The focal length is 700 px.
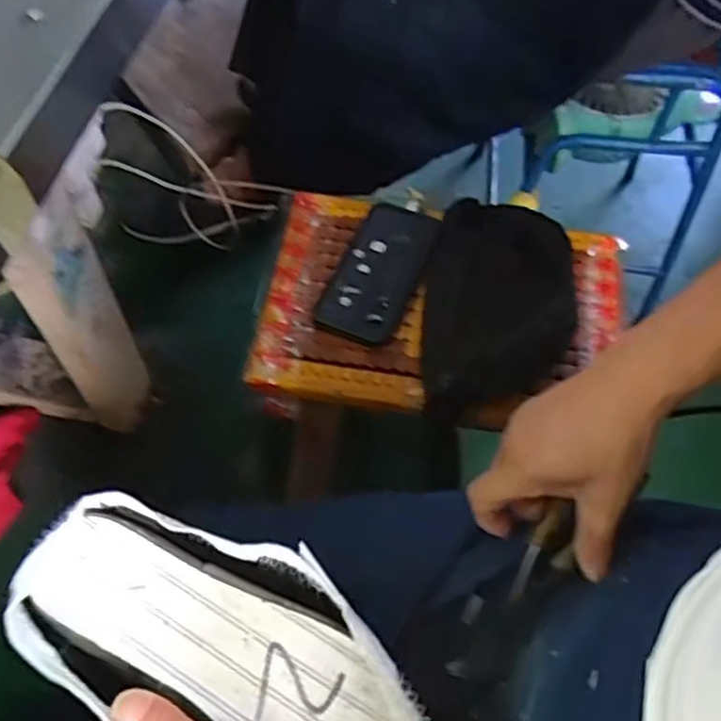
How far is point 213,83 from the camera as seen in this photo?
141.3 centimetres

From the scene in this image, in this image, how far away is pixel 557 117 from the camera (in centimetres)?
105.5

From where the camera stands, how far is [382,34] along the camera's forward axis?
33.90 inches

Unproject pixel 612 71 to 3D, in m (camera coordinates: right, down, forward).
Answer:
(0.322, -0.371, 0.902)

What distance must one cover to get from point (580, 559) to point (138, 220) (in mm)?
1082

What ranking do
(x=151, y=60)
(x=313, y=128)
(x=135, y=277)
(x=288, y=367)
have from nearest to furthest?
1. (x=288, y=367)
2. (x=313, y=128)
3. (x=135, y=277)
4. (x=151, y=60)

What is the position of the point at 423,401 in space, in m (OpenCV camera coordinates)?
(0.058, 0.037, 0.641)

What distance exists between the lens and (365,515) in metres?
0.507

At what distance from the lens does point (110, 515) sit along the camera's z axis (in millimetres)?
389

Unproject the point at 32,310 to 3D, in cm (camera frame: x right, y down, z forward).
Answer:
(-37.9, -5.8, 80.1)

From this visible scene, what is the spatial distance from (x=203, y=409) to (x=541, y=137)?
0.701 metres

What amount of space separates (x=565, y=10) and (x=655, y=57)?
0.171 meters

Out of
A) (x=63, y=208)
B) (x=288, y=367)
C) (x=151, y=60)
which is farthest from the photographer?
(x=151, y=60)

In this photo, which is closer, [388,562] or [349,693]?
[349,693]

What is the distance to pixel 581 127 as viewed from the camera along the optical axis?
107.7cm

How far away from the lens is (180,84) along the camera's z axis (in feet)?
4.654

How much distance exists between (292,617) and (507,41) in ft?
2.384

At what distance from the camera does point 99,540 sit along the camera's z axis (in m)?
0.379

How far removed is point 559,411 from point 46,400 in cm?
84.6

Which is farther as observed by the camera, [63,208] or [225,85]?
[225,85]

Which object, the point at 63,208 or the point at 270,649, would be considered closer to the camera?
the point at 270,649

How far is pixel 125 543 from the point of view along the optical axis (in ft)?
1.253

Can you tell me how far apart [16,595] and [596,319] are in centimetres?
56.1
